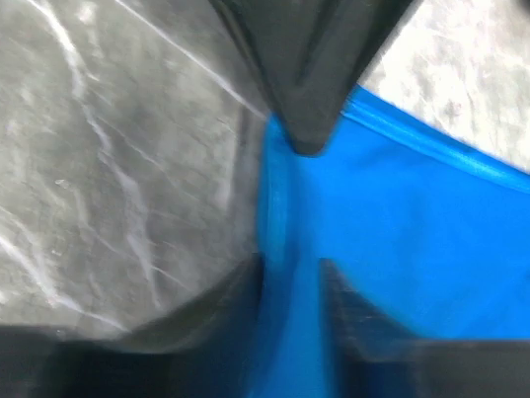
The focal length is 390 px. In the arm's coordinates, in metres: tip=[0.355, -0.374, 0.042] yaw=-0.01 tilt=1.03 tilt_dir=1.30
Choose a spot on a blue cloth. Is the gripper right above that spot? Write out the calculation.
Blue cloth: at (461, 244)
Spot straight below the gripper: (268, 266)
Gap right in the image ≈ 0.117 m
Gap up in the image ≈ 0.013 m
Image right, in the arm's axes = (cos(yaw), sin(yaw)) = (cos(-0.01), sin(-0.01)) = (1.000, -0.010)
Image up, in the arm's axes = (-sin(yaw), cos(yaw)) = (0.010, 1.000)
Move = gap right · image right + gap up · image up = 0.117 · (1.000, -0.010) + 0.013 · (0.010, 1.000) = (0.117, 0.012) m
Target = tip + move = (0.355, -0.374) + (0.117, 0.012) = (0.472, -0.362) m
Length of the move = √(0.117² + 0.012²) = 0.118 m
Lined up (within 0.02 m)? 0.118 ≥ 0.02, so no
